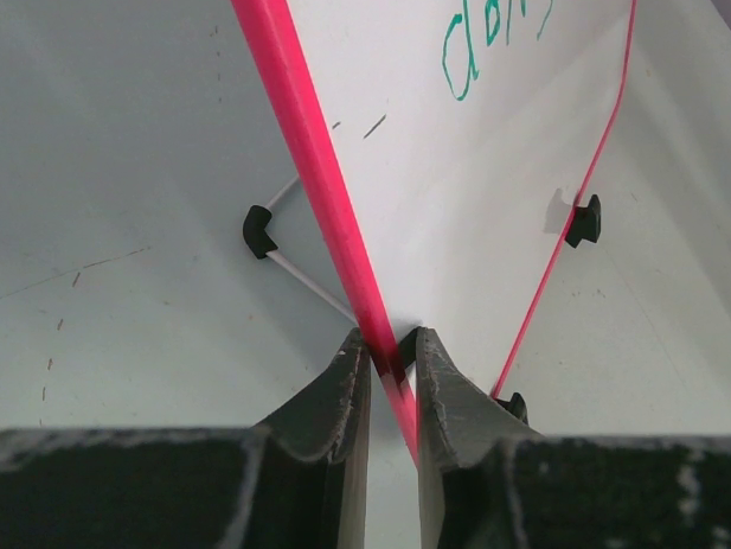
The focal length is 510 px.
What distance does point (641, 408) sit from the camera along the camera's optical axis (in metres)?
0.313

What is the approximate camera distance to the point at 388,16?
0.099 m

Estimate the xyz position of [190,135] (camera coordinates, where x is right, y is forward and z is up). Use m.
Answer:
(-0.085, 0.257, 0.068)

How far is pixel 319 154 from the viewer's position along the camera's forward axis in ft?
0.297

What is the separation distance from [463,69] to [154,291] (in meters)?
0.160

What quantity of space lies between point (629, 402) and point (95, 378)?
0.295 metres

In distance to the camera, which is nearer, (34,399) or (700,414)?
(34,399)

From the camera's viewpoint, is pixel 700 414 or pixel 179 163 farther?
pixel 700 414

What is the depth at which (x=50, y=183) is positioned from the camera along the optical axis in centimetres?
22.4

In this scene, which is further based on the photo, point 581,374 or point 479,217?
point 581,374

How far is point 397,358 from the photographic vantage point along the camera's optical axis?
13.5cm

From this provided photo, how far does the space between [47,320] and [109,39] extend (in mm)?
143

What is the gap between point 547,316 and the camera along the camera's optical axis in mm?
308

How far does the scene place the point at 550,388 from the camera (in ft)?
0.949

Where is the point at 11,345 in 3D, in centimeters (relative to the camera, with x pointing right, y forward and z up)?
(-13.1, 19.8, -2.6)

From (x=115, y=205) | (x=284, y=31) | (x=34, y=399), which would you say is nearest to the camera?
(x=284, y=31)

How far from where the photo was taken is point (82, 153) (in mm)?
233

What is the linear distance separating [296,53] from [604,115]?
13.05 inches

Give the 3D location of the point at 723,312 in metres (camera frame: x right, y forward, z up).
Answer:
(0.287, 0.385, -0.030)

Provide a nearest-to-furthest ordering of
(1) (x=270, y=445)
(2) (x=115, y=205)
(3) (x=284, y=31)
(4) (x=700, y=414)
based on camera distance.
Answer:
(1) (x=270, y=445) < (3) (x=284, y=31) < (2) (x=115, y=205) < (4) (x=700, y=414)

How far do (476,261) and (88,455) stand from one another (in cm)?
15.4

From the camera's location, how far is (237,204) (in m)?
0.253

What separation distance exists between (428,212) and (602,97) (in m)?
0.251
